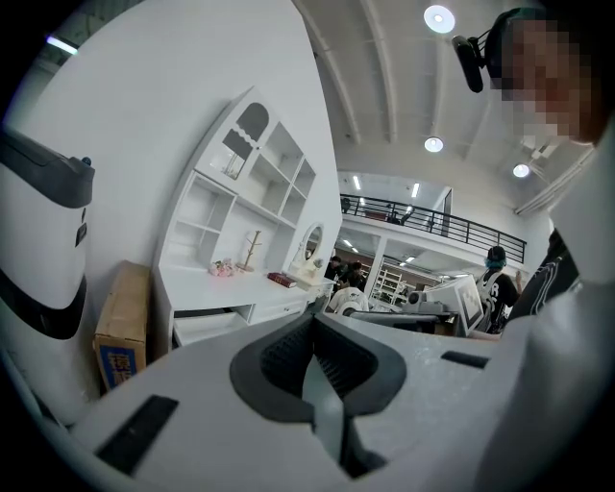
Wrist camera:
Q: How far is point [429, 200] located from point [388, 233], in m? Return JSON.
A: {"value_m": 2.684}
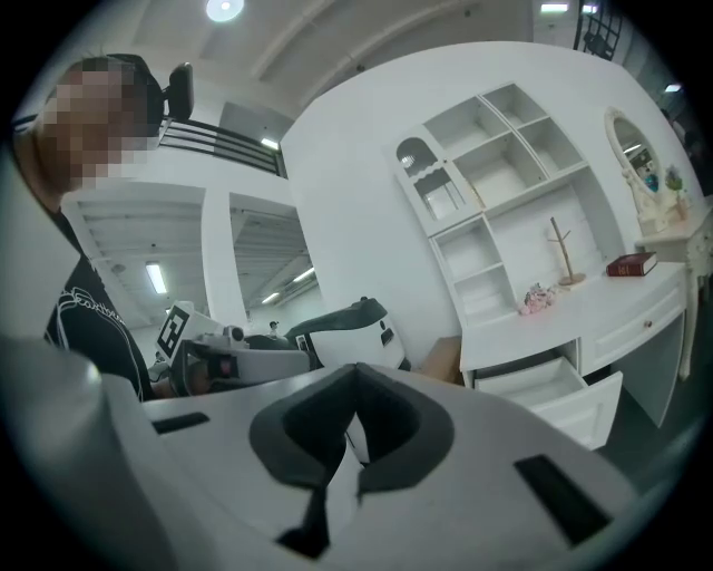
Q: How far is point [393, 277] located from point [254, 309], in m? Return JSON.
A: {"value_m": 6.444}
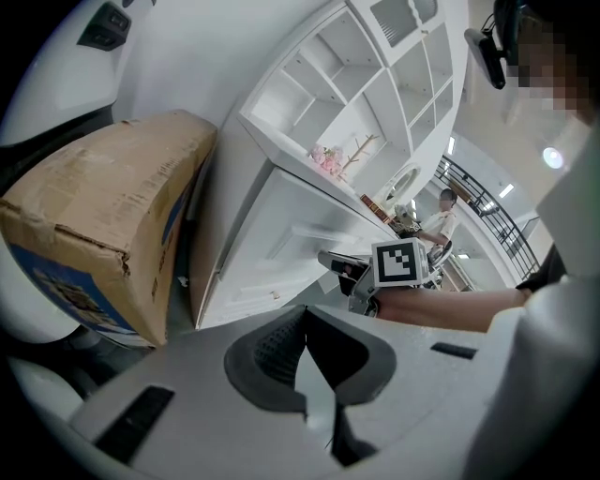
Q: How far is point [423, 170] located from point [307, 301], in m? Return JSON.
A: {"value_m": 2.194}
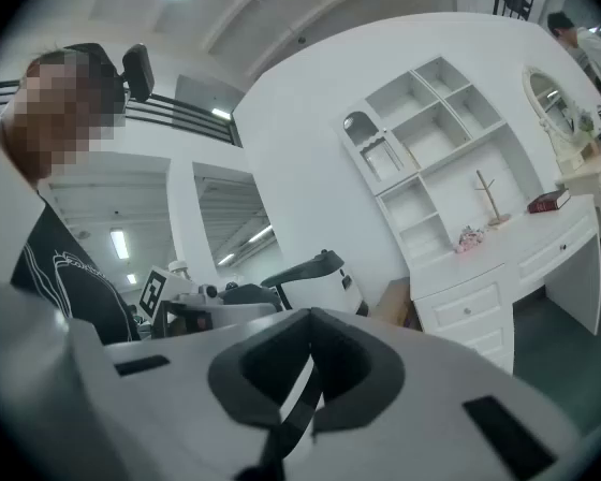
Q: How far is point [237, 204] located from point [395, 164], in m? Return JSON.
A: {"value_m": 2.858}
